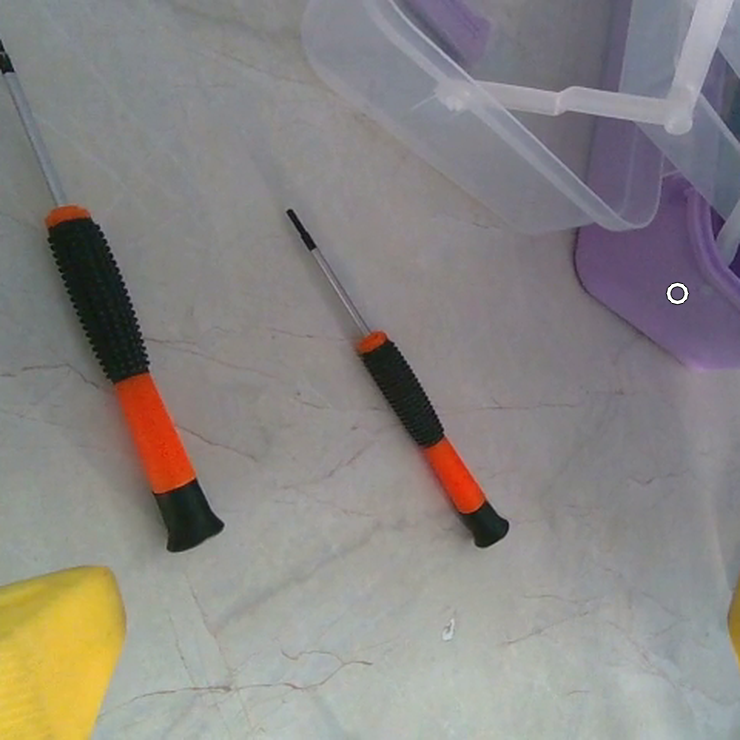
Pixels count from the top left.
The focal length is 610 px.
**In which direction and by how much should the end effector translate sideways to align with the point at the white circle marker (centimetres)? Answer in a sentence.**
I need to move sideways to line up with the point at the white circle marker, and the move is 11.9 centimetres right.

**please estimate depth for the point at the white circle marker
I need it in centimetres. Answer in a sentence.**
The point at the white circle marker lies at roughly 28.1 centimetres from the camera.

